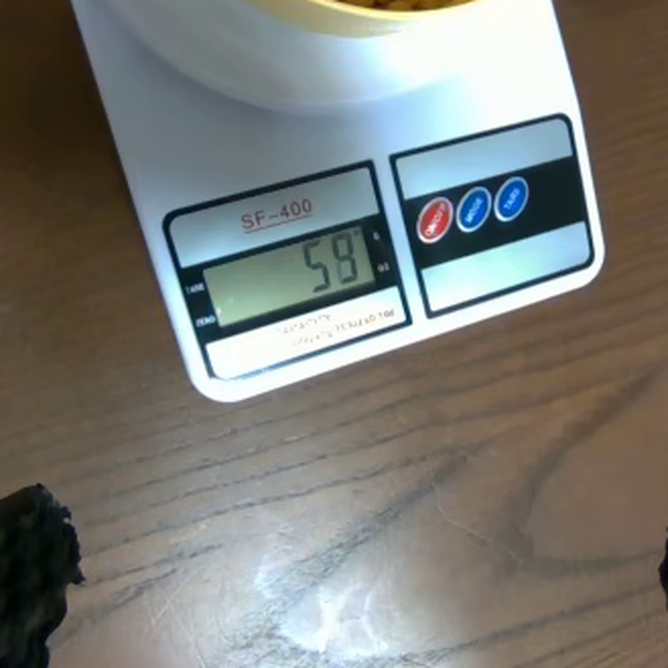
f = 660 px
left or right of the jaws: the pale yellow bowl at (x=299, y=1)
Left.

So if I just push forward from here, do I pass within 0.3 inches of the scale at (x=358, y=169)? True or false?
False.

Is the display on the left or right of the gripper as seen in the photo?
Left.

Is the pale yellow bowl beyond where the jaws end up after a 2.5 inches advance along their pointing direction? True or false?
True.

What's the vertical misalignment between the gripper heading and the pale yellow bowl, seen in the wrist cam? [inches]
2.7 inches up.

